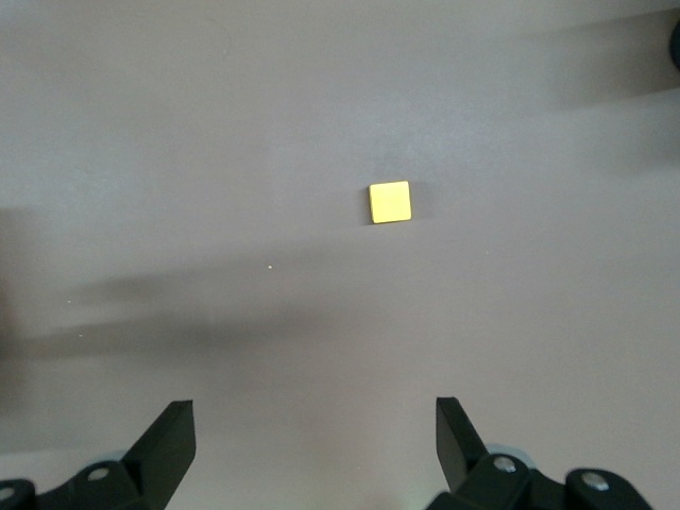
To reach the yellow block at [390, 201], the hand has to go right.
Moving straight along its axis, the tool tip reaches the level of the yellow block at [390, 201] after 15 inches.
